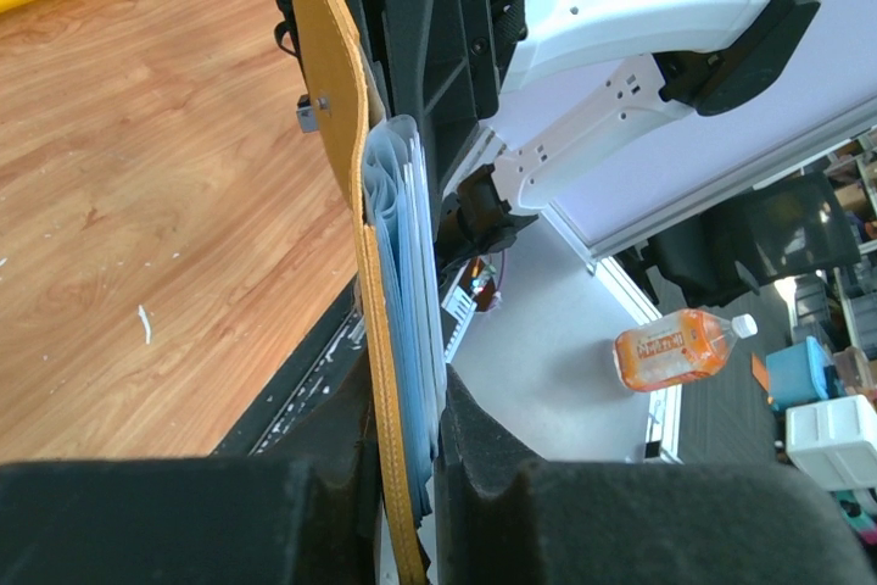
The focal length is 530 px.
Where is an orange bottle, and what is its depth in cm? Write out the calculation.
Position in the image: (671, 352)
Edges: (677, 311), (694, 379)
Apparent span = √((694 − 677)² + (379 − 311)²) = 70 px
Real span ≈ 10.5 cm
Distance = focal length × real span / apparent span = 530 × 10.5 / 70 = 79.5 cm
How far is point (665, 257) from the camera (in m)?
2.233
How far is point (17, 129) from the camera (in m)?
0.427
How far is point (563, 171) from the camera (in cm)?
52.3
